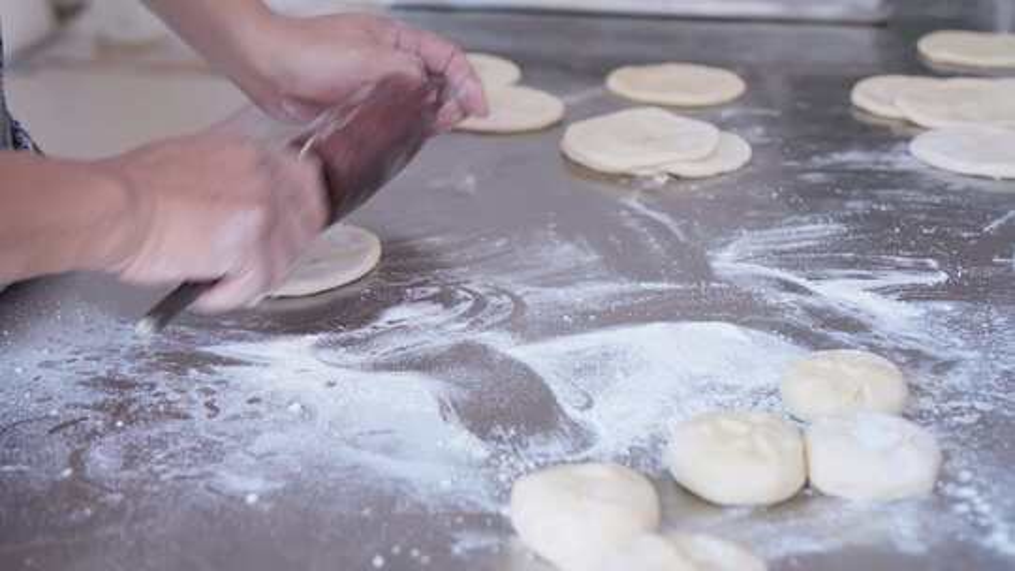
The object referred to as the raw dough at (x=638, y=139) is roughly 10.0 cm long.
